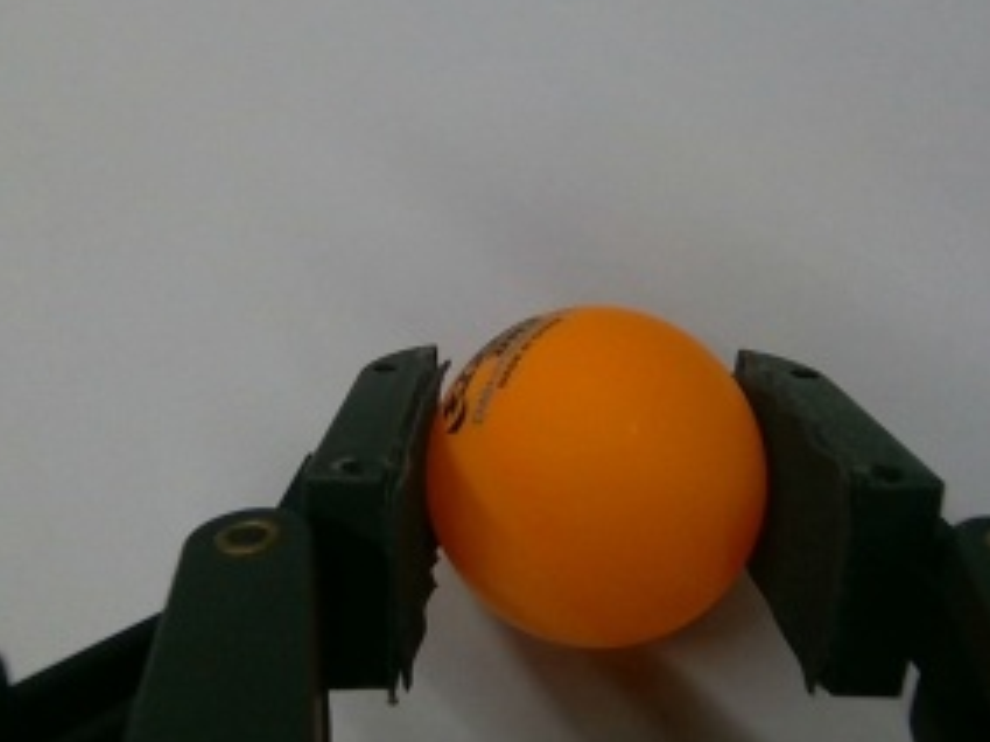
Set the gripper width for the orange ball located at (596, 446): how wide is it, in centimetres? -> 3.4 cm
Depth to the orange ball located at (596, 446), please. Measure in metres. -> 0.069 m
